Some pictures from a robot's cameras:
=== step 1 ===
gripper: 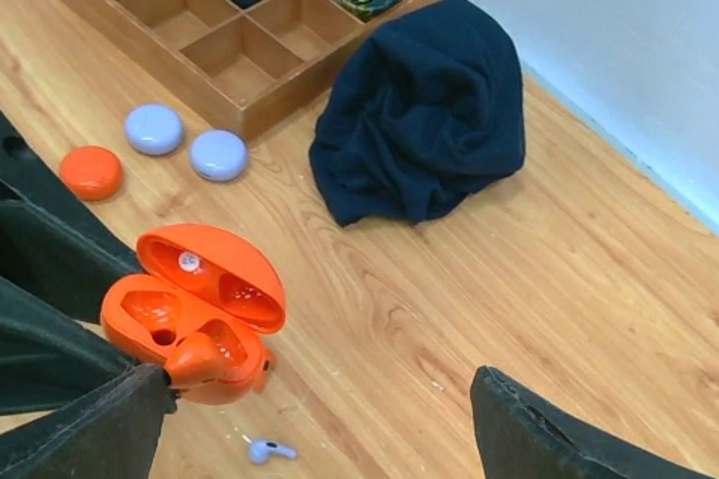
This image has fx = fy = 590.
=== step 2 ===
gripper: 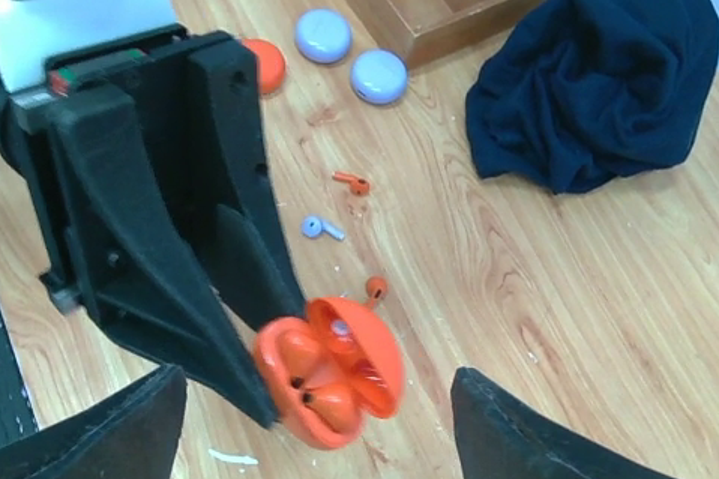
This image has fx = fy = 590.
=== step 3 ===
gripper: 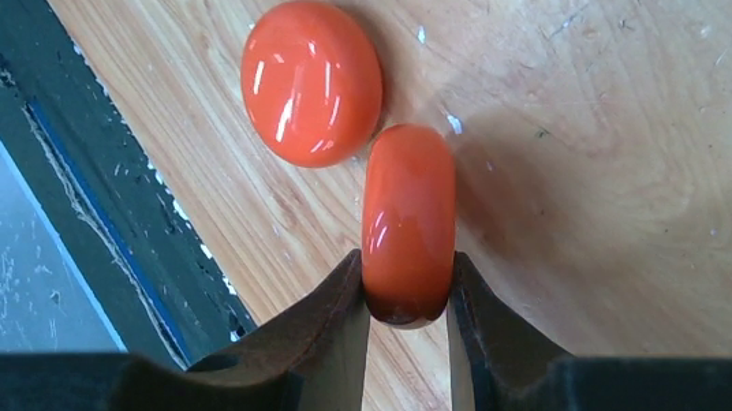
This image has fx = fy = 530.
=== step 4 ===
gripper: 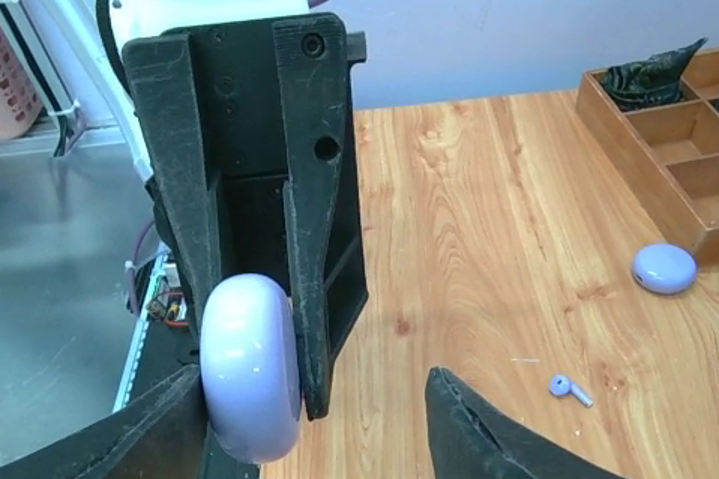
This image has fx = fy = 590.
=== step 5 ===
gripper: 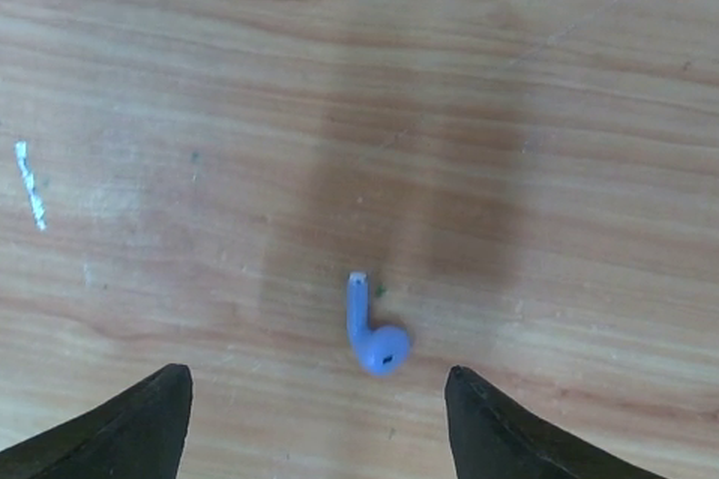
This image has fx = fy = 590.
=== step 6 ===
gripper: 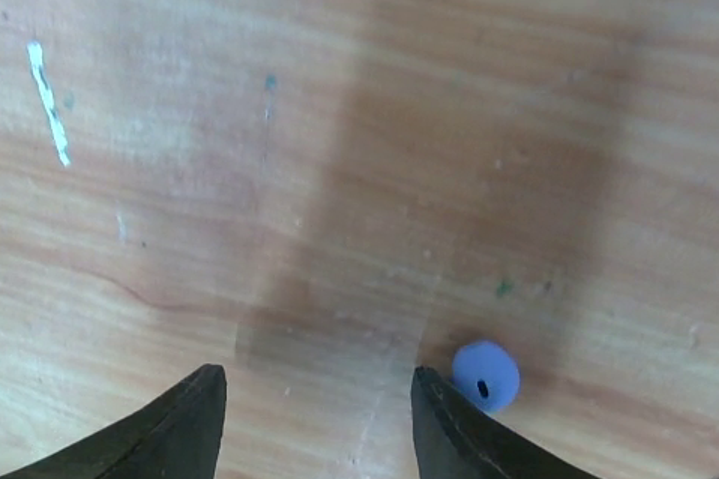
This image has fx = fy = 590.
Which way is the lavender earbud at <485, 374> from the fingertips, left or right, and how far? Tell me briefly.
Best guess: 4.0 cm right.
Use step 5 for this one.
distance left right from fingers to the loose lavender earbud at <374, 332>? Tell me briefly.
Should be 1.6 cm right.
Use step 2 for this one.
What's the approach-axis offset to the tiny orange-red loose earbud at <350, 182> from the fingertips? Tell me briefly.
30.7 cm ahead.
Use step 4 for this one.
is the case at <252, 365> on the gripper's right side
Nope
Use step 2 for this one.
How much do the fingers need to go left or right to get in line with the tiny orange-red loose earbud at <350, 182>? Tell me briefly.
Roughly 1.3 cm right.
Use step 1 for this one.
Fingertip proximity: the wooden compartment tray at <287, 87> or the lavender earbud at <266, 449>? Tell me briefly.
The answer is the lavender earbud.
